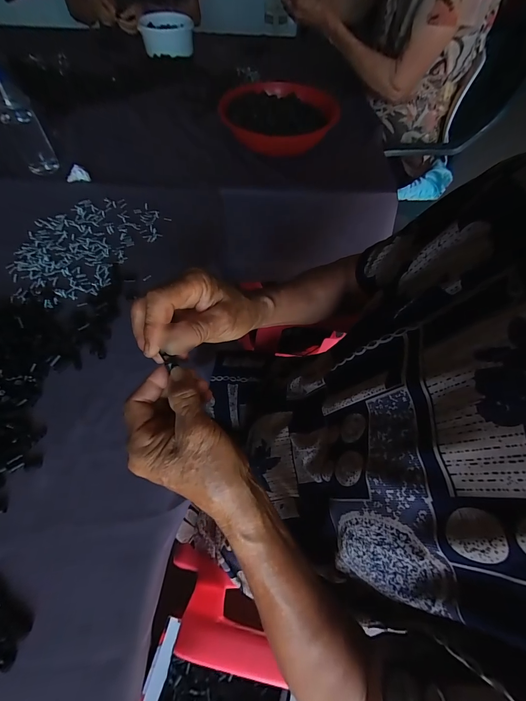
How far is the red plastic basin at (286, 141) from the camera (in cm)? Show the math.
Edges: (218, 111), (340, 111)
Real span ≈ 26.8 cm
Span in pixels = 340 - 218 = 122 px
Focal length ≈ 310 px
Depth = focal length * real span / span in pixels = 310 * 26.8 / 122 = 68.1 cm
